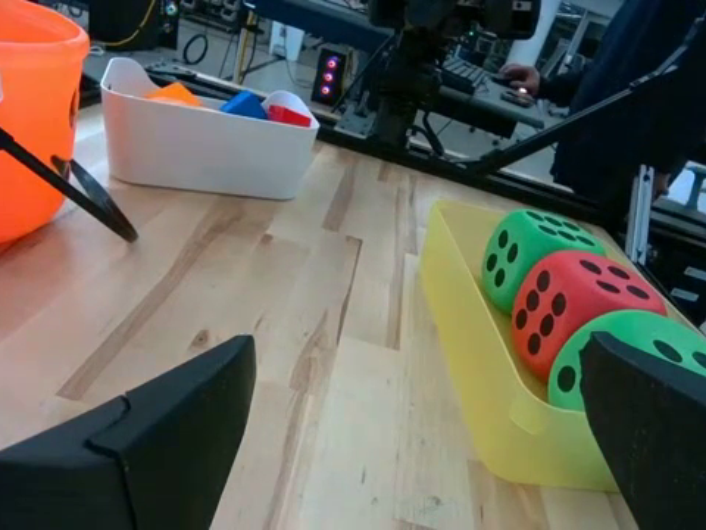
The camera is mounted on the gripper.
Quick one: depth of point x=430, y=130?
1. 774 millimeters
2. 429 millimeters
1
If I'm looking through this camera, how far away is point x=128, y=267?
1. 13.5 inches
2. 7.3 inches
1
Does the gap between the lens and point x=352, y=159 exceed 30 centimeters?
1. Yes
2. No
1
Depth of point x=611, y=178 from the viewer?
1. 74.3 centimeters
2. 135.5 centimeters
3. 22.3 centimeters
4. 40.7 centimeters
1
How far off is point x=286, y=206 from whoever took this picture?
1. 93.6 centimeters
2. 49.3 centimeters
2
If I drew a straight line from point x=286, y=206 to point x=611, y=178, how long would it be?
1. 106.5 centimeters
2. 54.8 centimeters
2
